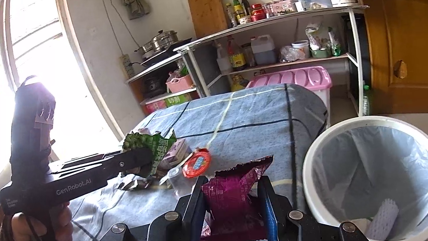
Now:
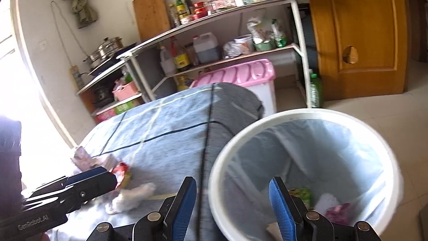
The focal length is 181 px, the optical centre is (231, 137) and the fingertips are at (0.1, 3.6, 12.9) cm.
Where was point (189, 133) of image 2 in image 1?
[271, 127]
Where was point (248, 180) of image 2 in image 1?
[325, 178]
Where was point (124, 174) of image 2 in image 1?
[209, 160]
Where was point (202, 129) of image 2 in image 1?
[285, 125]
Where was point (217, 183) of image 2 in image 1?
[311, 176]
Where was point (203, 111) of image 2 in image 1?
[282, 108]
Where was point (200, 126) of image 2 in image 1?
[282, 122]
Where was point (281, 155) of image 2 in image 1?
[350, 158]
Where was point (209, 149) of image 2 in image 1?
[296, 144]
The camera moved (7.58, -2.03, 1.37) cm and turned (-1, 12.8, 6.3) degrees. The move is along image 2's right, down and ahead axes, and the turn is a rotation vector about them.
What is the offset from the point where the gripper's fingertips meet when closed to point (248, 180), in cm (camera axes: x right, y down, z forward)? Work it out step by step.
In image 1: (325, 178)
Lens distortion: too large to triangulate
Estimated depth ≈ 29.2 cm
Right of the camera ≈ 2.9 cm
Down from the camera ≈ 7.1 cm
From the fingertips = (right, down, depth) − fingertips = (2.9, 7.1, 29.2) − (0.1, 3.6, 12.9) = (2.8, 3.5, 16.3) cm
Between the fingers? no
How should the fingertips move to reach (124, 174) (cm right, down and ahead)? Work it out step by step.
In image 1: (209, 160)
Lens distortion: too large to triangulate
Estimated depth ≈ 22.7 cm
Right of the camera ≈ -15.8 cm
Down from the camera ≈ 5.6 cm
From the fingertips = (right, down, depth) − fingertips = (-15.8, 5.6, 22.7) − (0.1, 3.6, 12.9) = (-15.9, 2.0, 9.8) cm
Between the fingers? no
